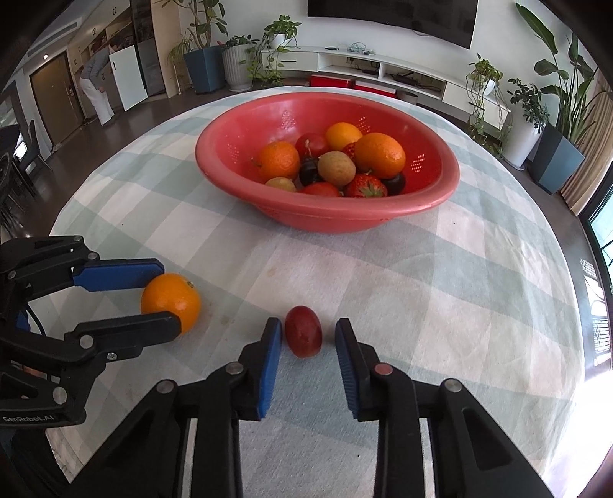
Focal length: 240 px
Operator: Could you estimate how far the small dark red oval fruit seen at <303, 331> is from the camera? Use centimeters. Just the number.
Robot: 11.5
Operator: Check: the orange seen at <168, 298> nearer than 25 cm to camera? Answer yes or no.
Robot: yes
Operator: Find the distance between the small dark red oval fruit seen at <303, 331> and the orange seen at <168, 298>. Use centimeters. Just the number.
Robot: 7.1
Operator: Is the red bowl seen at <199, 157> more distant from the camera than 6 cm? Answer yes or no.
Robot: yes
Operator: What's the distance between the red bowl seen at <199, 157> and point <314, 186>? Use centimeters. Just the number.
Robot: 7.9
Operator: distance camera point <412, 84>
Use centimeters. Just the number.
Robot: 127.9
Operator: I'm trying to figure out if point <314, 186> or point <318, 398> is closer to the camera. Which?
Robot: point <318, 398>
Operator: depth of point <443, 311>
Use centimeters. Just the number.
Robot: 13.6
